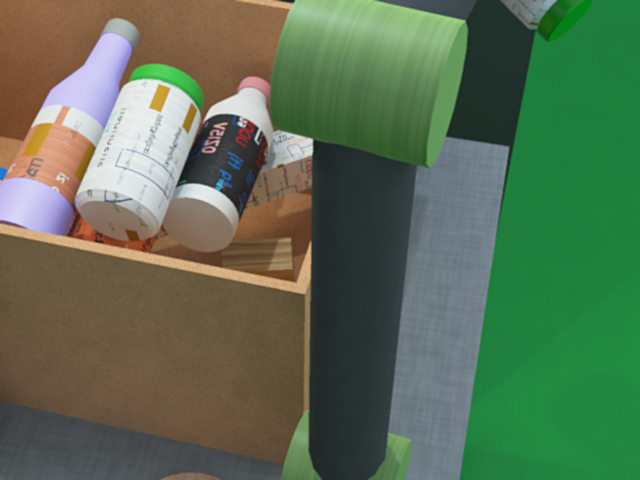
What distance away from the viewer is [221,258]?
1081mm

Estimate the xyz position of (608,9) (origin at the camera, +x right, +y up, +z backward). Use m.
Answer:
(0.647, 0.517, -2.643)

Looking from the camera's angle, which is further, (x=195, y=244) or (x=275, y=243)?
(x=275, y=243)

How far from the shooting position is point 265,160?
100.8 cm

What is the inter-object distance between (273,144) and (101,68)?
161mm

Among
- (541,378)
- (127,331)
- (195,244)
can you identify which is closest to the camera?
(127,331)

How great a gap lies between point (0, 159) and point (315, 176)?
0.664m

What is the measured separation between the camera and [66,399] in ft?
3.116

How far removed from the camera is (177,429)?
942mm

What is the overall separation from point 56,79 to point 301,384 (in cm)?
42.8

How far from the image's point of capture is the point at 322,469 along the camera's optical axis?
2.511 feet

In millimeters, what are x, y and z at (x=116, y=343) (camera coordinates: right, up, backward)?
(-151, -77, -873)

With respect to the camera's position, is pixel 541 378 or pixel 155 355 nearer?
pixel 155 355

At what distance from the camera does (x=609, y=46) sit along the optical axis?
8.385 ft

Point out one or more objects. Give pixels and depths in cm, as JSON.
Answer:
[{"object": "bottle", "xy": [221, 170], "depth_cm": 91.8}, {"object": "jar", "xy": [141, 154], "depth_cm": 86.1}]

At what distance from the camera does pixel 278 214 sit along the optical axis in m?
1.119

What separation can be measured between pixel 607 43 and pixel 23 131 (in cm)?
169.9

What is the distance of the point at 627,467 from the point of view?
1.857 m
